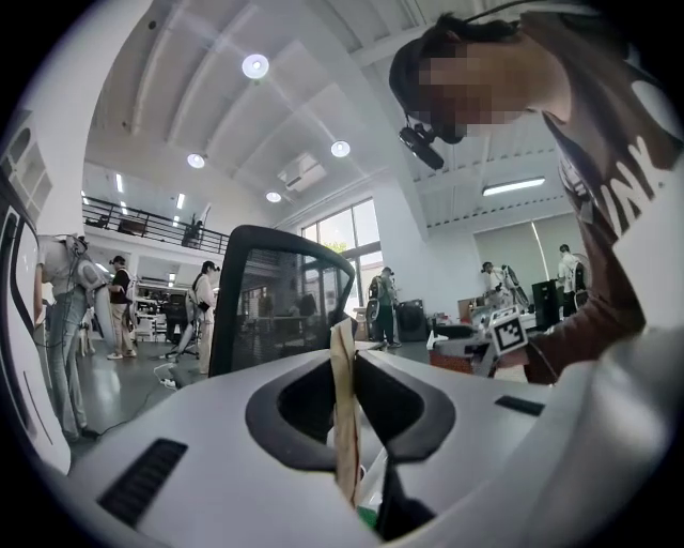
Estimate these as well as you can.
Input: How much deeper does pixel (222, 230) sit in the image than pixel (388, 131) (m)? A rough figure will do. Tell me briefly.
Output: Roughly 3.4 meters farther from the camera.
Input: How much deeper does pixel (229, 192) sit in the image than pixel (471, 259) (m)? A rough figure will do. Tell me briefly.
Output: Roughly 1.5 meters farther from the camera.
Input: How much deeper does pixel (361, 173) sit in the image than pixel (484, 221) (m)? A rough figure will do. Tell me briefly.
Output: Roughly 1.4 meters farther from the camera.
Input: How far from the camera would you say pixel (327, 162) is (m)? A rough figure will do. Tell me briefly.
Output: Close to 4.3 meters.
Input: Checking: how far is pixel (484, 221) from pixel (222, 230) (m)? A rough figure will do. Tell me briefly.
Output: Around 7.6 meters, point to point.
